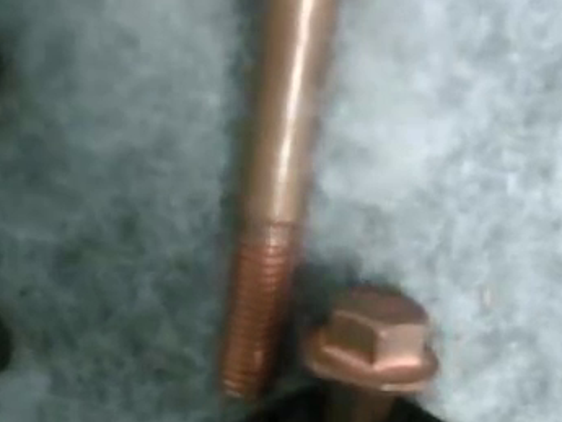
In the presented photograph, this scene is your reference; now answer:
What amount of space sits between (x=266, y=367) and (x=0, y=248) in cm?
4.5

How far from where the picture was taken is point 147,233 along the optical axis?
11.4cm

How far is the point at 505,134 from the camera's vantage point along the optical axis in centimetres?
9.8

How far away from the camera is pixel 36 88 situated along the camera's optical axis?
0.372ft

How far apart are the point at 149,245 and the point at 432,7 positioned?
54 mm

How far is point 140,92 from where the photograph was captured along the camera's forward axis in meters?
0.11

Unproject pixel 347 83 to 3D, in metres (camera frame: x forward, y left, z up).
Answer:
(0.102, -0.009, 0.017)

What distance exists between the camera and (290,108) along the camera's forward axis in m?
0.10

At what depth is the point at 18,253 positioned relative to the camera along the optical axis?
4.72 inches

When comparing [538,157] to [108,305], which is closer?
[538,157]

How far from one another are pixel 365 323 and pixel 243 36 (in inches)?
1.67

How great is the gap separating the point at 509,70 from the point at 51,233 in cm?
7.2

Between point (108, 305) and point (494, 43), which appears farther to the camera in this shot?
point (108, 305)

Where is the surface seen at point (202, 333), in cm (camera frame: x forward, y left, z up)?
(11.6, 1.2, -1.9)

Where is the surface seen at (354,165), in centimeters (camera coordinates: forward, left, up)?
(10.4, -1.0, 0.6)

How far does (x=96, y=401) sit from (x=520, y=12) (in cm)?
8.8

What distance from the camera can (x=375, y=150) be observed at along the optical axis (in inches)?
4.05

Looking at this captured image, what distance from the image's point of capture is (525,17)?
0.10 metres

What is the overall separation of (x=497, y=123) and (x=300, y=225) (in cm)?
3.1

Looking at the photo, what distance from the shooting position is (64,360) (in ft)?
0.40
